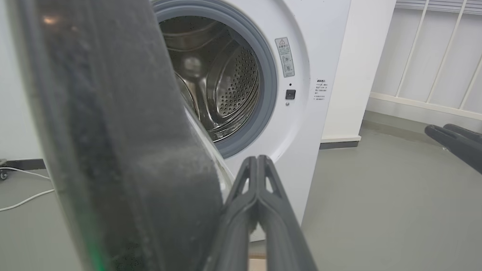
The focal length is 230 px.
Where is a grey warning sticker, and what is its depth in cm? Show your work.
Position in the image: (284, 47)
Endpoints: (281, 38), (290, 76)
Size in the image = √((290 − 281)² + (76 − 38)²) = 39 px
Real size ≈ 7.9 cm
Depth = focal length × real size ÷ size in the image = 230 × 7.9 ÷ 39 = 46.6 cm
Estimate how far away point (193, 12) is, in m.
0.409
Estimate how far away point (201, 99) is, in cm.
87.0
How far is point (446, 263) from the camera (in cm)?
72.8
